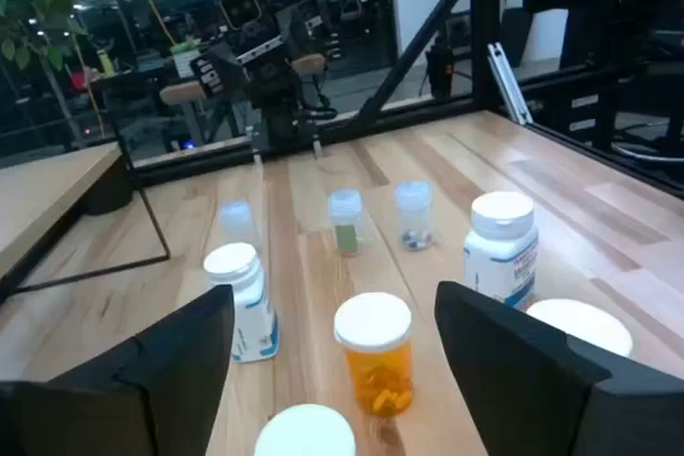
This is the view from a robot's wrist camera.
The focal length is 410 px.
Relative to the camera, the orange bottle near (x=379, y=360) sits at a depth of 23 centimetres.
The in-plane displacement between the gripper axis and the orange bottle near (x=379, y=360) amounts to 4 centimetres right and 9 centimetres down.
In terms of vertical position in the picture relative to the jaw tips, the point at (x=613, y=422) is further down.
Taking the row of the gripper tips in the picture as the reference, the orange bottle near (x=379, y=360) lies below it.
